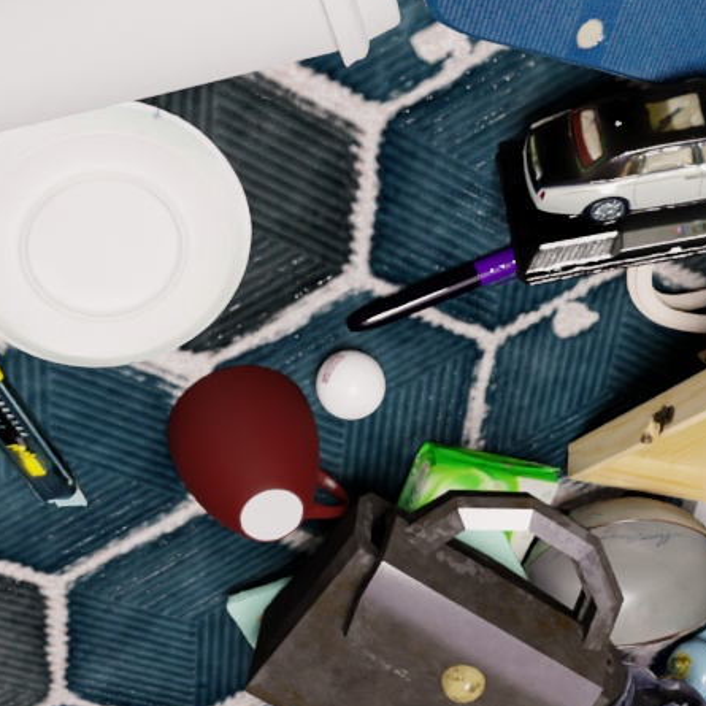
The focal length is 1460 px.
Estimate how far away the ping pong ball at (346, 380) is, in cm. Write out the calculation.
Edge pixels: (351, 348), (351, 421)
Real size across the line of sight: about 4.3 cm
Size in the image = 421 - 348 = 73 px
Distance = focal length * real size / size in the image = 1460 * 4.3 / 73 = 86.0 cm
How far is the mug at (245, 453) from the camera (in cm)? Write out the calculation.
Edge pixels: (214, 370), (282, 539)
Real size across the line of sight: about 10.5 cm
Size in the image = sqrt((282 - 214)^2 + (539 - 370)^2) = 182 px
Distance = focal length * real size / size in the image = 1460 * 10.5 / 182 = 84.2 cm
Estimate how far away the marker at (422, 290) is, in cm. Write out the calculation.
Edge pixels: (346, 324), (515, 260)
Real size across the line of sight: about 10.5 cm
Size in the image = sqrt((515 - 346)^2 + (324 - 260)^2) = 181 px
Distance = focal length * real size / size in the image = 1460 * 10.5 / 181 = 84.7 cm
